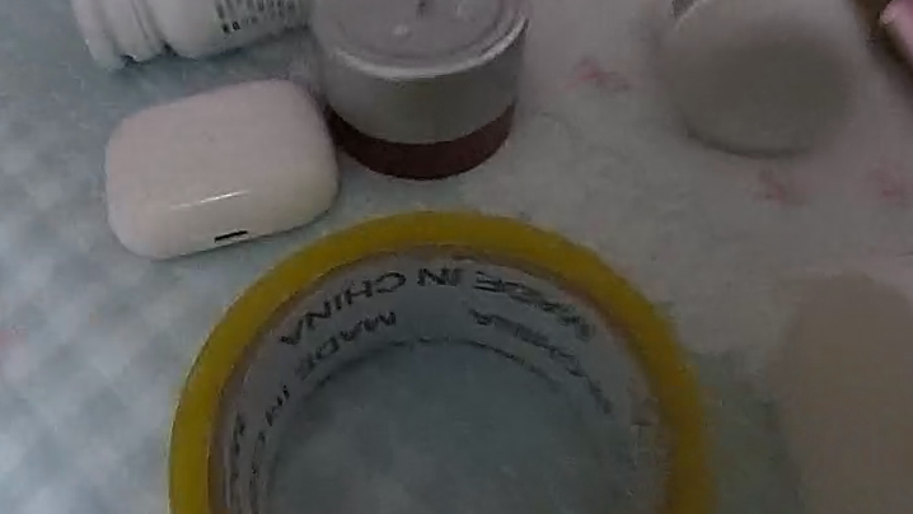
In the picture, if the small white jar at column 758, row 37 slid a little to the right, would the sideways gap between the small white jar at column 758, row 37 and the yellow tape roll widen?
Answer:
yes
From the middle of the image, which direction, left or right, should a sideways sweep go so that it reaches the border having never met the white earbud case at column 218, row 171?
Answer:
right
For a vector drawn from the small white jar at column 758, row 37 to the yellow tape roll in image coordinates, does its horizontal component point left or right?
Answer:
left
